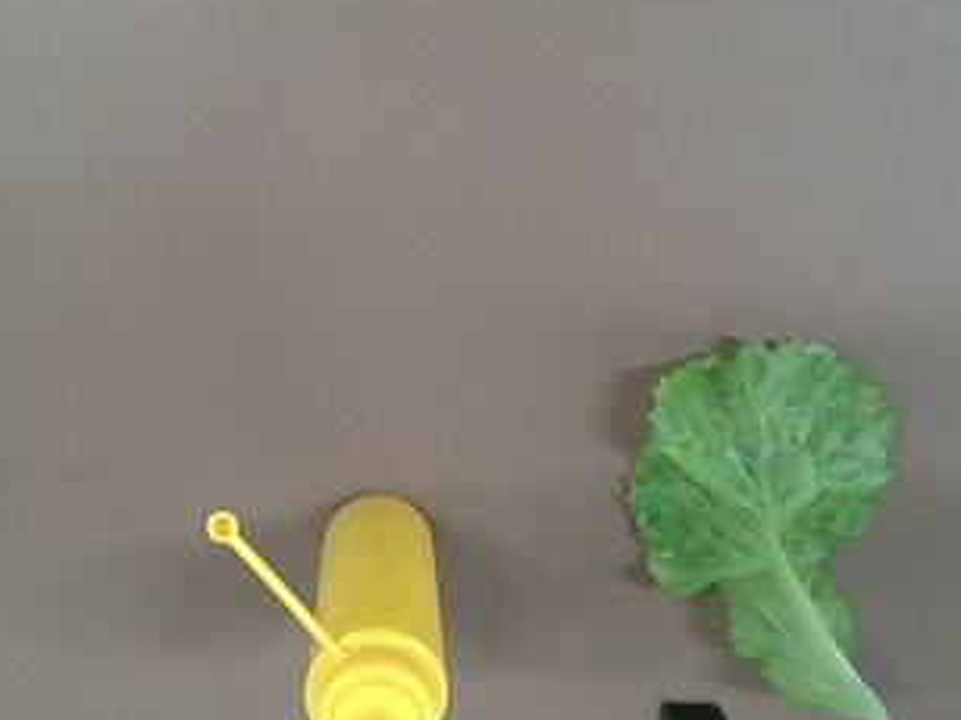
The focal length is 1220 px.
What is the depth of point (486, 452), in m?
0.531
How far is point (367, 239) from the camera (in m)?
0.514
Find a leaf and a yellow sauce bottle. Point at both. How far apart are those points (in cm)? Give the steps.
Leaf: at (765, 468), depth: about 51.4 cm
Yellow sauce bottle: at (374, 690), depth: about 38.8 cm
Difference across the image: about 17.2 cm
Depth difference = 51.4 - 38.8 = 12.6 cm
Total distance = sqrt(difference across the image^2 + depth difference^2) = sqrt(17.2^2 + 12.6^2) = 21.3 cm
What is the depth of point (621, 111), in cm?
50.7
